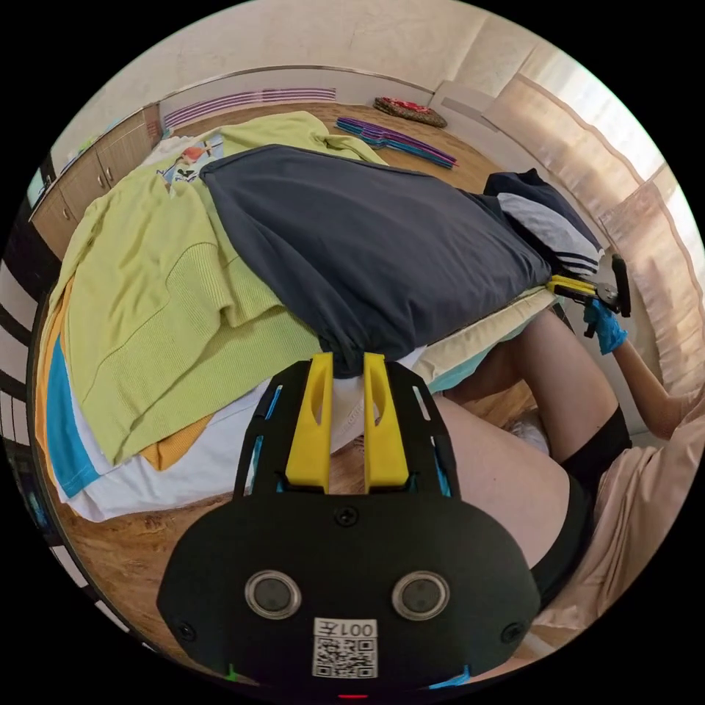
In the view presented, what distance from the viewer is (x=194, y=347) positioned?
0.466 feet

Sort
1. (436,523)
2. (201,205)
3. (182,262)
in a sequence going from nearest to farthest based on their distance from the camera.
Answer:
(436,523) < (182,262) < (201,205)

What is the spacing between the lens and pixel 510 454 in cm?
18.3

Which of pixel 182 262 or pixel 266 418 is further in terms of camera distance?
pixel 182 262

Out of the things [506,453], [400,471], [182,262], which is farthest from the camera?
[506,453]

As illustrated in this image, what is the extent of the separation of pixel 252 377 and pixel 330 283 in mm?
104

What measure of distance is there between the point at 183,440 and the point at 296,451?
160 mm

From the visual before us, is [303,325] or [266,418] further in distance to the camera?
[303,325]

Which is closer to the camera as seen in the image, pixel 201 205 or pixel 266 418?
pixel 266 418

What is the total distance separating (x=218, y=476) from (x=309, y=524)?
16.6 centimetres

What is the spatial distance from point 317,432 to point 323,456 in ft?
0.035

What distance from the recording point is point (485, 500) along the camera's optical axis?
0.153m

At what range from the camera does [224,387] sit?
0.514ft

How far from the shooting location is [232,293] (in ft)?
0.512

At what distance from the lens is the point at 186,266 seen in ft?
0.390

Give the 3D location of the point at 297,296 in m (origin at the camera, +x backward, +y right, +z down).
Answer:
(-0.160, -0.048, -0.049)

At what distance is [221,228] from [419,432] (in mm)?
248

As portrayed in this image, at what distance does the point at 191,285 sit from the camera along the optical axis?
0.403 ft

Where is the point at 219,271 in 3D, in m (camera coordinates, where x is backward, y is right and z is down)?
(-0.128, -0.103, -0.064)

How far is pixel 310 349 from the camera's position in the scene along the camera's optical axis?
184mm

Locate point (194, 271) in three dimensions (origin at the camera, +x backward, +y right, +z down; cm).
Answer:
(-12.0, -12.4, -6.5)

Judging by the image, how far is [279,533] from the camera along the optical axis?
0.040m
